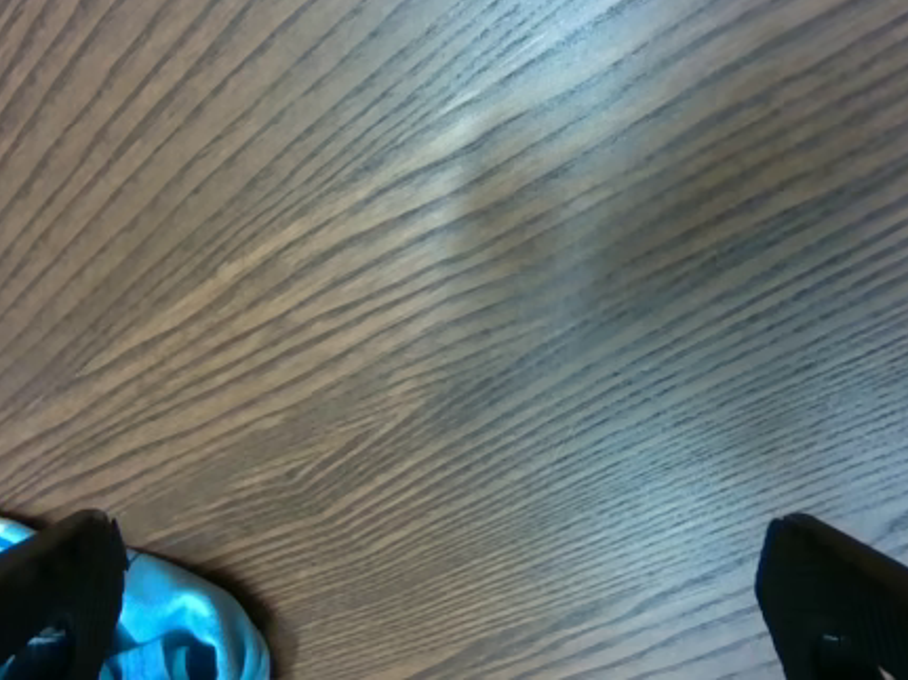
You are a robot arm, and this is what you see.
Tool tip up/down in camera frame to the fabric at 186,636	down
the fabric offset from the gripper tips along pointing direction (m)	0.122
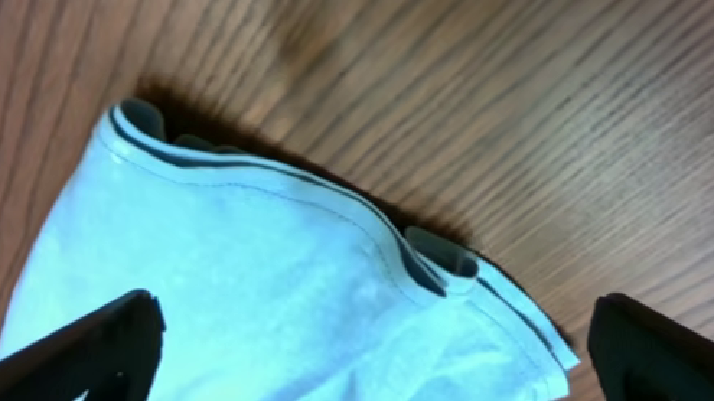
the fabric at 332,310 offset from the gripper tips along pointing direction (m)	0.082
